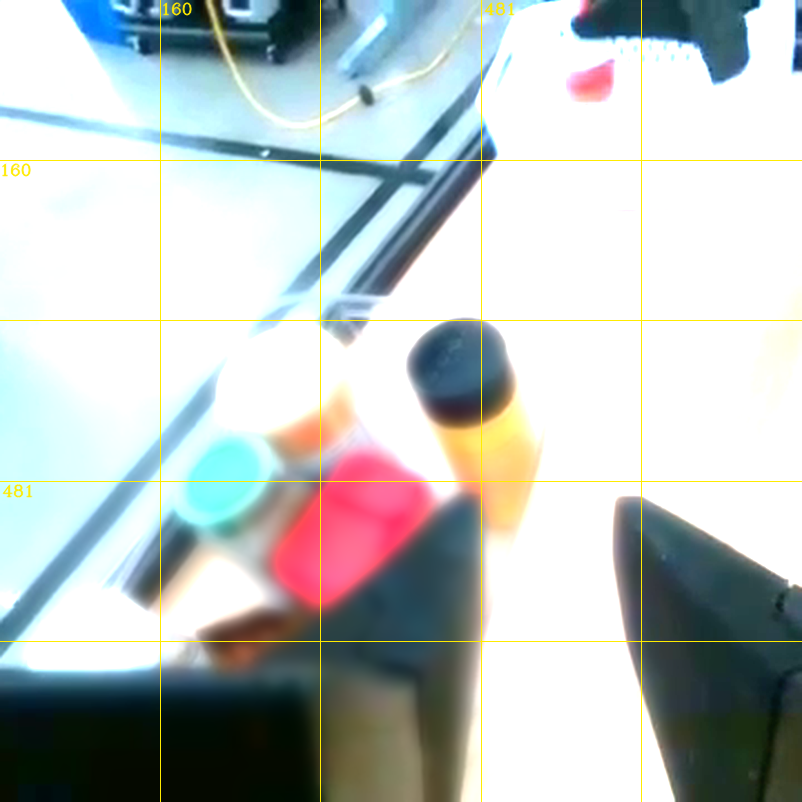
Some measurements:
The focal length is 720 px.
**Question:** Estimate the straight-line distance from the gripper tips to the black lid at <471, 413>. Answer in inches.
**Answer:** 7.5 inches

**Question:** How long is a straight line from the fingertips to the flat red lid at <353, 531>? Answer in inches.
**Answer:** 7.9 inches

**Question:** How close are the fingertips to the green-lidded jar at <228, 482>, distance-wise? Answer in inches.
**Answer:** 8.6 inches

